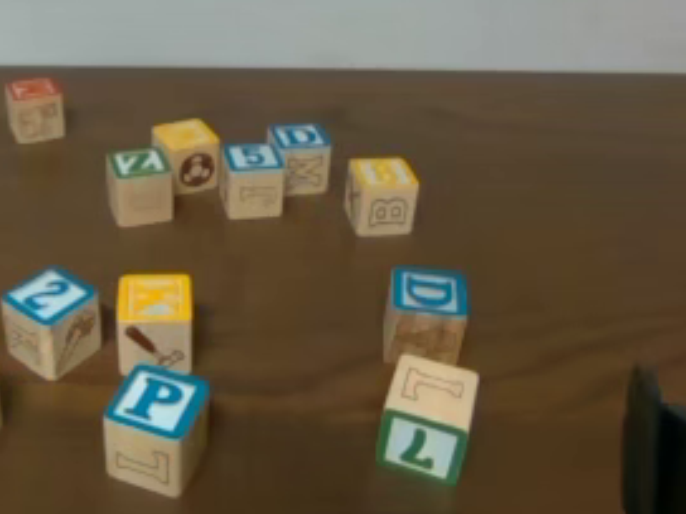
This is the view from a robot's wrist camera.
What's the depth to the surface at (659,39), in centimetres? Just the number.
66.3
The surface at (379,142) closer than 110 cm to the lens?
yes
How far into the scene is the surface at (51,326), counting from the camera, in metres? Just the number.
0.314
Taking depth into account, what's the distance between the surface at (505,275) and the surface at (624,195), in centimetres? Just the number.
12.7
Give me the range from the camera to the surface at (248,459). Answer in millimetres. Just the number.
315
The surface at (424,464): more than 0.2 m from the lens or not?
yes
